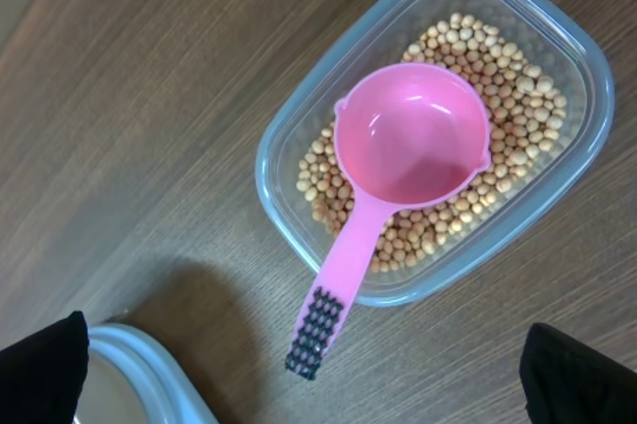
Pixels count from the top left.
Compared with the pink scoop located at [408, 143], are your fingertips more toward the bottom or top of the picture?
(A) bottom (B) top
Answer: (A) bottom
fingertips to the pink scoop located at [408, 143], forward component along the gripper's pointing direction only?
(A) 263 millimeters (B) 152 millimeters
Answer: (B) 152 millimeters
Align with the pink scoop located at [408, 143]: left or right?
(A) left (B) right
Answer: (B) right
